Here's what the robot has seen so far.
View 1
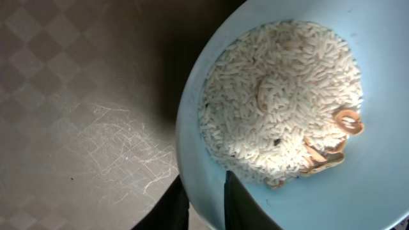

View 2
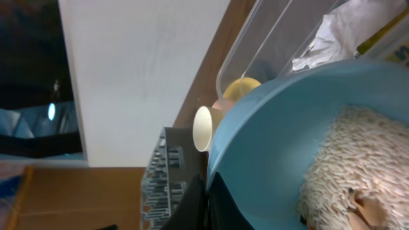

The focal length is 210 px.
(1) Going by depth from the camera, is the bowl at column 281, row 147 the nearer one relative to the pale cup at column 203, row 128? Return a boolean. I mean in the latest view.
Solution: True
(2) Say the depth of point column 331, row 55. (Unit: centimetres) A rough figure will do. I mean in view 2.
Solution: 22
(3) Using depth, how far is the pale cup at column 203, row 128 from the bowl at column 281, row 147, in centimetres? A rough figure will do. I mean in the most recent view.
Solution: 23
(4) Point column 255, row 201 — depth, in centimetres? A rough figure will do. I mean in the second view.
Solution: 14
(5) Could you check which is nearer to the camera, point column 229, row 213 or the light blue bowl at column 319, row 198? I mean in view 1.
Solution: point column 229, row 213
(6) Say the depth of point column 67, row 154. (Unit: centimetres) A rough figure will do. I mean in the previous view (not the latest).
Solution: 12
